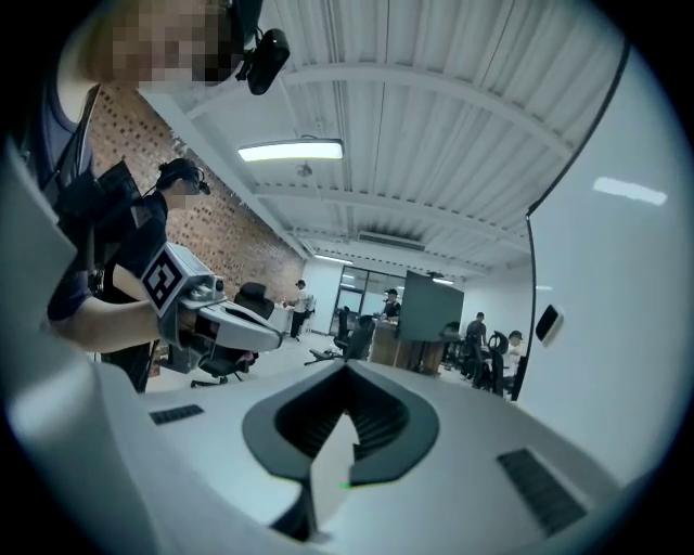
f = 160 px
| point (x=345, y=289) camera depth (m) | 4.73 |
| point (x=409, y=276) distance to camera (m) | 1.63 |
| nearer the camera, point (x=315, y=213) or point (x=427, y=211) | point (x=427, y=211) |
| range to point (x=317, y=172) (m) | 2.17 |
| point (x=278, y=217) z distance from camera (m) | 3.56 |
